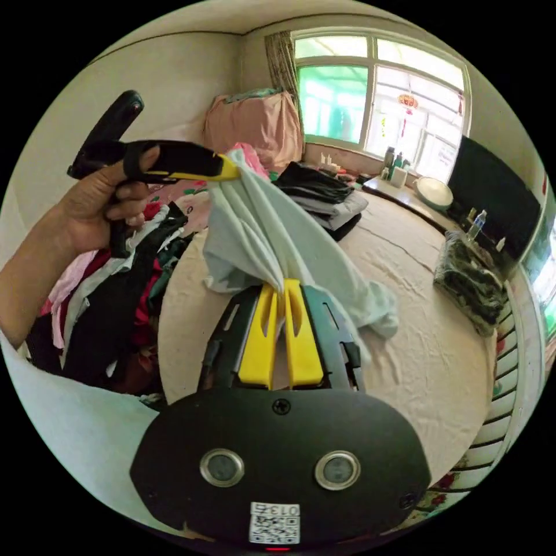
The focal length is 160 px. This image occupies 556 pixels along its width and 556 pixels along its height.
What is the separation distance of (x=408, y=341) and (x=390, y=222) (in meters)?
0.604

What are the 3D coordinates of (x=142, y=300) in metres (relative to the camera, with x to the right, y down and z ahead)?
(-0.425, 0.059, 0.397)

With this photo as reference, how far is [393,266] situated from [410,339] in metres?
0.263

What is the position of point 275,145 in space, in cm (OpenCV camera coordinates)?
(-2.8, -139.2, 130.9)

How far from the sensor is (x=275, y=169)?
53.57 inches

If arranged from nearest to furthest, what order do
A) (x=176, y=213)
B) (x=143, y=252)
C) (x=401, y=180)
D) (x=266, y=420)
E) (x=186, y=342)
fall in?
1. (x=266, y=420)
2. (x=186, y=342)
3. (x=143, y=252)
4. (x=176, y=213)
5. (x=401, y=180)

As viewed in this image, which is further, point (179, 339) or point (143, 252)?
point (143, 252)

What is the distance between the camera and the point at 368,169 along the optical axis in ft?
4.107

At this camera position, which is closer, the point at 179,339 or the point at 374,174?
the point at 179,339

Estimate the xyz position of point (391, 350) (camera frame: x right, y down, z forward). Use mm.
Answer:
(274, 166, 319)

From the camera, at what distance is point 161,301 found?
45.6 centimetres

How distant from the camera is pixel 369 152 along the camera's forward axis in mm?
1213

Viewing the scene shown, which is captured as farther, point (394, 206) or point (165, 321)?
point (394, 206)

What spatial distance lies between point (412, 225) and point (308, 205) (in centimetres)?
64.4

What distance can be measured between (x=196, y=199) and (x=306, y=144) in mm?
1416

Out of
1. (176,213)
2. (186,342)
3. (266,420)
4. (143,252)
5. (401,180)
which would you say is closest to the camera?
(266,420)

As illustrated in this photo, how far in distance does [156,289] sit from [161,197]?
1.246m

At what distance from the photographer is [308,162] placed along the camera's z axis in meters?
1.566

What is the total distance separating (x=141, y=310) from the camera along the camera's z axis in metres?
0.387

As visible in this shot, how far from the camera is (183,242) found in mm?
594

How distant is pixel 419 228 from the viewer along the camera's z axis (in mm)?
659

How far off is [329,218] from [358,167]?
141.9cm

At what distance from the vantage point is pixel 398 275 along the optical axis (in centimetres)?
45.9
